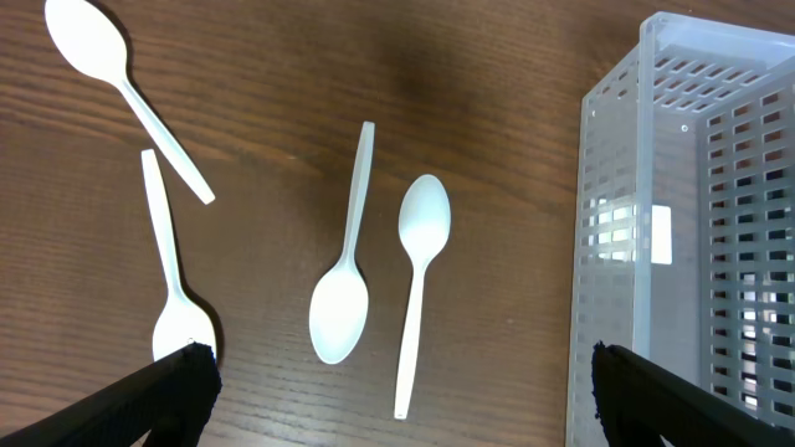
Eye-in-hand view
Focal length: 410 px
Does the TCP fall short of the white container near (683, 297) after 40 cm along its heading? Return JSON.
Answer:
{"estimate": false}
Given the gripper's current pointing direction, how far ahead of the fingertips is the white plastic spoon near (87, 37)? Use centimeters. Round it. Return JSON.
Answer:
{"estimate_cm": 23}
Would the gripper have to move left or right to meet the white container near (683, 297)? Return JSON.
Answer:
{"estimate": "right"}
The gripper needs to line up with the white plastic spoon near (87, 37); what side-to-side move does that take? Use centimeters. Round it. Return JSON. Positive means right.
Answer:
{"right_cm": -22}
